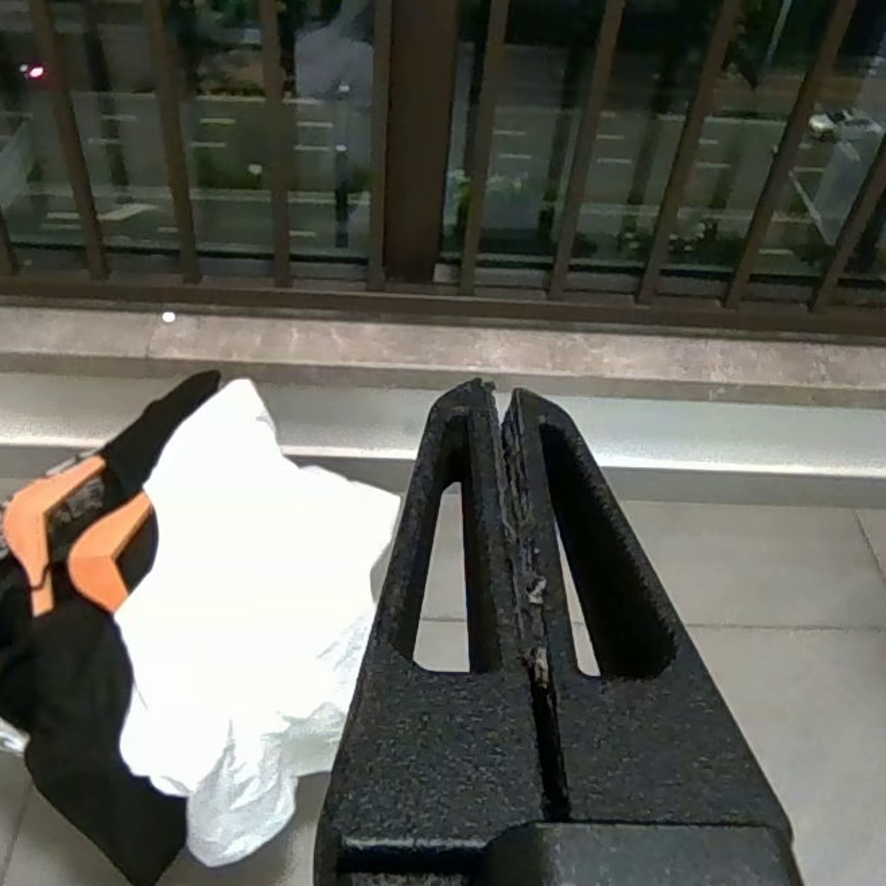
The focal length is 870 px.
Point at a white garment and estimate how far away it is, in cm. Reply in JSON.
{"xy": [244, 618], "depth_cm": 78.4}
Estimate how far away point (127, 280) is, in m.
1.19
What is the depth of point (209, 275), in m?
1.21
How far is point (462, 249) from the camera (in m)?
1.20
